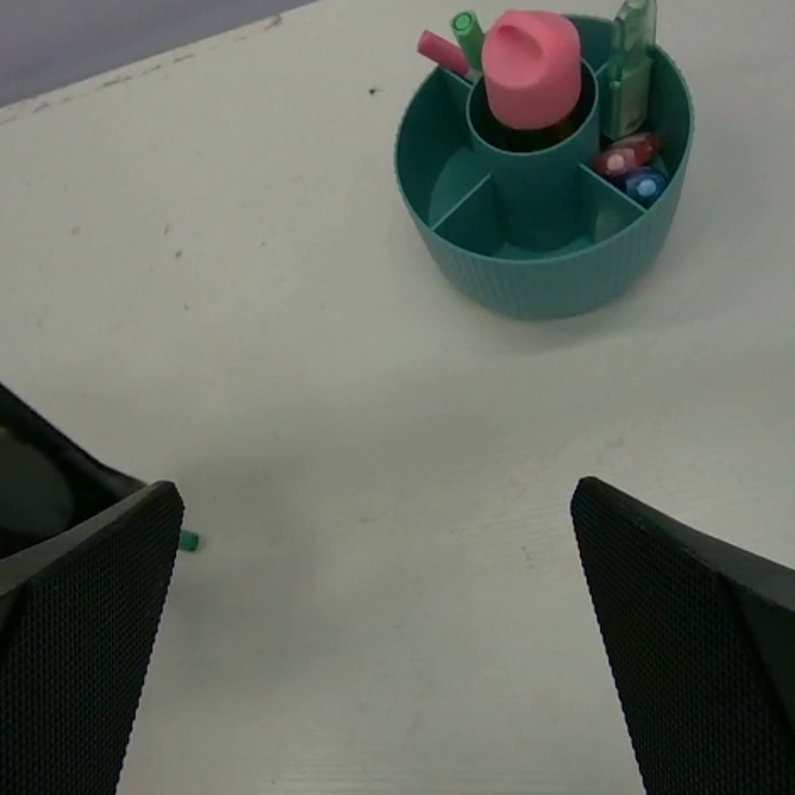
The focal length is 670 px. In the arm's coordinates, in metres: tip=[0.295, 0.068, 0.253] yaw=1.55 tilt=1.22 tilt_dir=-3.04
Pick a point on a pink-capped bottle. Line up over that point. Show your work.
Pink-capped bottle: pixel (531, 68)
Where the gripper would land: (520, 565)
Error right in the image ≈ 0.038 m
Error up in the image ≈ 0.191 m
Image right, in the arm's axes = (cos(yaw), sin(yaw)) = (cos(1.55), sin(1.55)) = (0.021, 1.000)
Image up, in the arm's axes = (-sin(yaw), cos(yaw)) = (-1.000, 0.021)
Move = error right · image right + error up · image up = 0.038 · (0.021, 1.000) + 0.191 · (-1.000, 0.021) = (-0.190, 0.042) m
Target = tip + move = (0.295, 0.068) + (-0.190, 0.042) = (0.105, 0.110) m
Length of the move = √((-0.190)² + 0.042²) = 0.195 m
Lined up already (within 0.02 m)? 0.195 ≥ 0.02, so no
